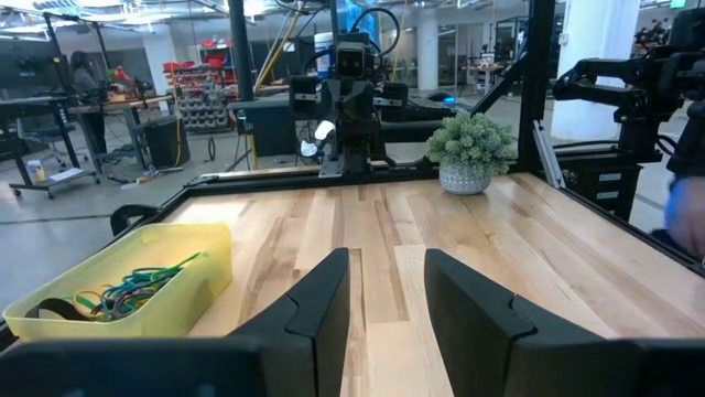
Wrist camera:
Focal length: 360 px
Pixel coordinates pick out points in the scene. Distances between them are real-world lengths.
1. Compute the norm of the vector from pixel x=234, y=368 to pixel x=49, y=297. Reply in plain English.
They're about 34.3 cm apart.
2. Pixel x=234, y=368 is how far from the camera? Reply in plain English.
3.5 cm from the camera.
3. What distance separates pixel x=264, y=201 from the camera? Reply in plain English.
51.0 cm from the camera.
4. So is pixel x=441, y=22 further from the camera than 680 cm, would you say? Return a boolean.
false
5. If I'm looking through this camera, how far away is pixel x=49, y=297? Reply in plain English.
Pixel x=49, y=297 sits about 28.1 cm away.
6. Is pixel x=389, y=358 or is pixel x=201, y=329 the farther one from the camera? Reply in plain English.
Pixel x=201, y=329, it's more distant.
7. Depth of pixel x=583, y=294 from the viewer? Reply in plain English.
Maybe 29.7 cm.
